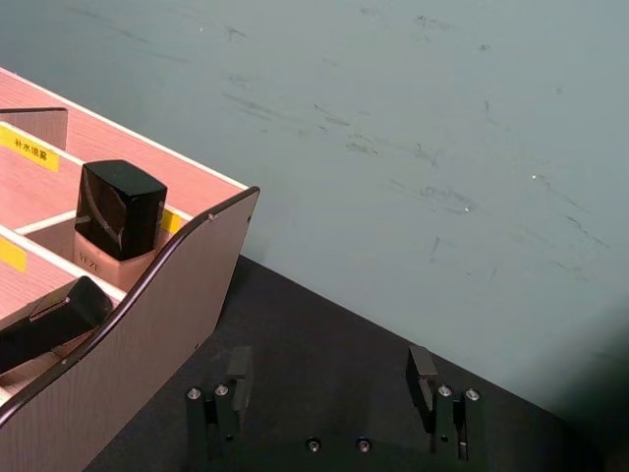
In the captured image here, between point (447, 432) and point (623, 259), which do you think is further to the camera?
point (623, 259)

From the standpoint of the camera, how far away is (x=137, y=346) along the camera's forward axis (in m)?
0.20

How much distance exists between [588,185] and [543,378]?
208mm

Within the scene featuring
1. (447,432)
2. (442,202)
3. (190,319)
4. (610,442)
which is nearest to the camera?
(447,432)

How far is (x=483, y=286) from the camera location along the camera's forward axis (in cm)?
39.3

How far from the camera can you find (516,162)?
1.132 ft

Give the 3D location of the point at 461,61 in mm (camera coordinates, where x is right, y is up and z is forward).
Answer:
(129, 151, 331)

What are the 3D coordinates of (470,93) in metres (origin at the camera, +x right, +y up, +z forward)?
(0.139, 0.125, 0.337)

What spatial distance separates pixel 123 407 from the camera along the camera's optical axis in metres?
0.22

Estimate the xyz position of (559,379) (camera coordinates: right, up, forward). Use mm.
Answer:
(260, -150, 403)

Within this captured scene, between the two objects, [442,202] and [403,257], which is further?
[403,257]

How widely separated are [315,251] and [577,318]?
0.27m

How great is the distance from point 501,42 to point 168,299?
1.063ft

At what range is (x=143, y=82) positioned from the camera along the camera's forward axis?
0.43m

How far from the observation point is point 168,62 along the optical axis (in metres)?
0.41

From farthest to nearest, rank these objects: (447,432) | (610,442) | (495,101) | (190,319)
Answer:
(610,442) → (495,101) → (190,319) → (447,432)

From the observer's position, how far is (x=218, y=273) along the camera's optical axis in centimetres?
27.5

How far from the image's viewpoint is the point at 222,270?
279 millimetres

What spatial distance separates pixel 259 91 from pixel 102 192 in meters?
0.24

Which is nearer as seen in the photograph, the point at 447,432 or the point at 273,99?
the point at 447,432

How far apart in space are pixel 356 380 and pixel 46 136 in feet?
1.04

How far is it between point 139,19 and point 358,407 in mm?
440

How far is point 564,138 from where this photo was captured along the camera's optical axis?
0.33m
